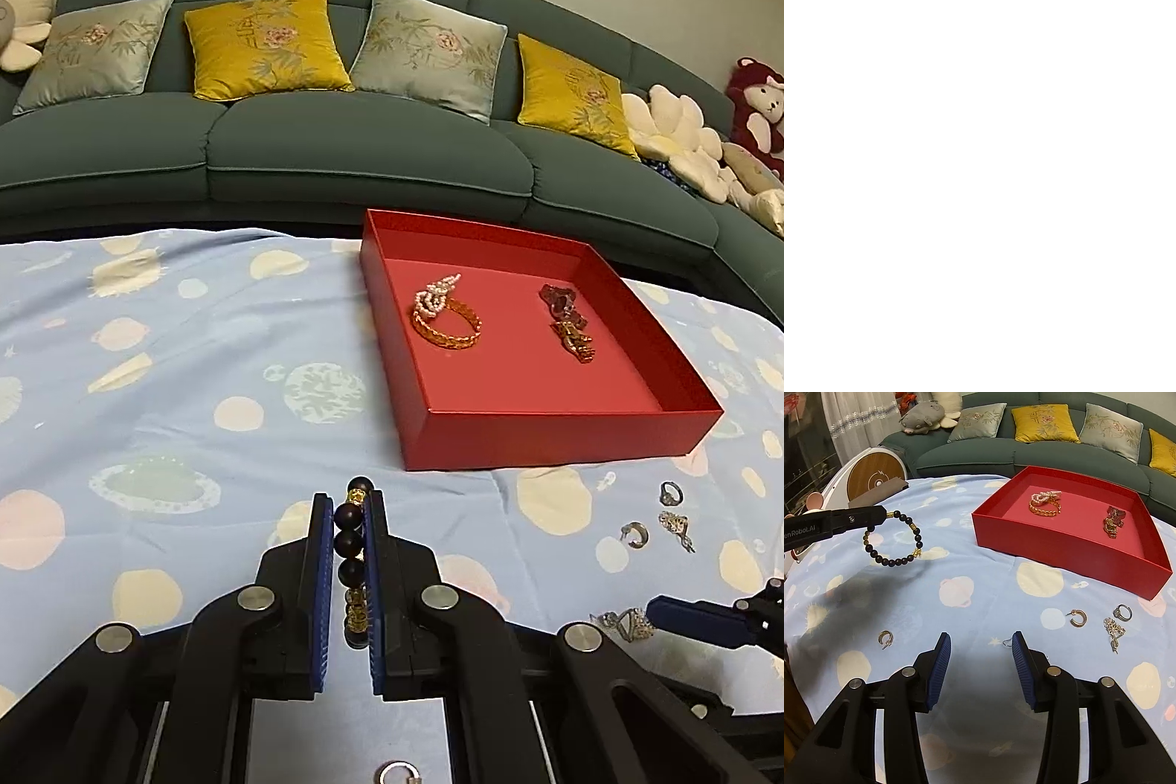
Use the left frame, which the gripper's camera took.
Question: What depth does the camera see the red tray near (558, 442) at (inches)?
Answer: 10.1

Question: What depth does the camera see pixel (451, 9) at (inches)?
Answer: 40.2

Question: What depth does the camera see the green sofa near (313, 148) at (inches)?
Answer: 31.8

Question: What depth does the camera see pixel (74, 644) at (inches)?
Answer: 5.7

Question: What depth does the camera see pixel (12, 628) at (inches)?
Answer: 5.4

